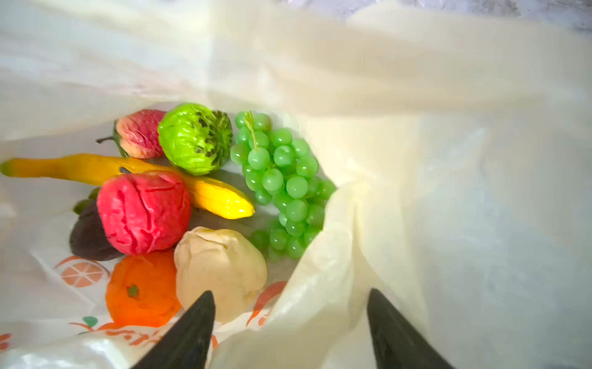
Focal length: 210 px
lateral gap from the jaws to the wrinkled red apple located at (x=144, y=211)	11.6 centimetres left.
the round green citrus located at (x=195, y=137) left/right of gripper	Left.
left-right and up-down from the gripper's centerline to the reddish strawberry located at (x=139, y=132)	15.3 centimetres left and 3.8 centimetres up.
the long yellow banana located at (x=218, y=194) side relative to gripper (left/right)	Left.
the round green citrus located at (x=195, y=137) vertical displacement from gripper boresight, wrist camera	4.0 centimetres up.
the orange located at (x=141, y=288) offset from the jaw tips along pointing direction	5.4 centimetres.
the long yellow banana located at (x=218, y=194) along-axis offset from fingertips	10.8 centimetres.
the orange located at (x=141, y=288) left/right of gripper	Left.
